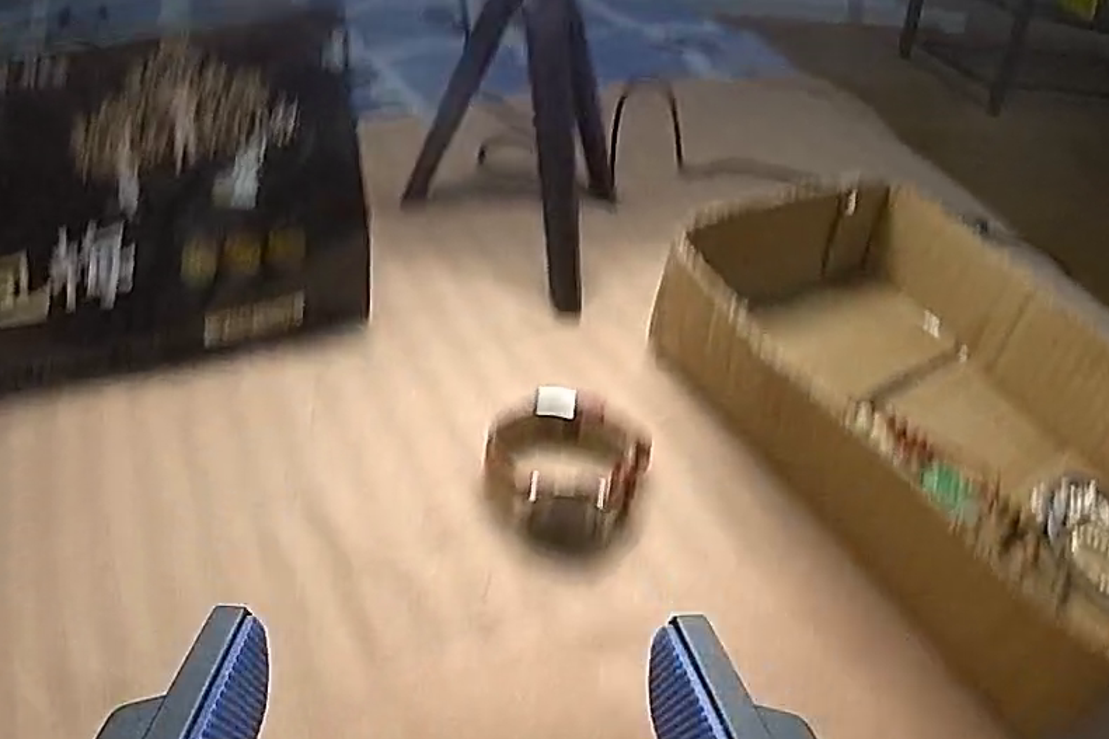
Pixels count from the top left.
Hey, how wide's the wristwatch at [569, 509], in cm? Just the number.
6.3
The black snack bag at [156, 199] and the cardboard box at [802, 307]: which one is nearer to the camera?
black snack bag
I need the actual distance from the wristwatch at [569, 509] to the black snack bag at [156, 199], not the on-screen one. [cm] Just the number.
21.6
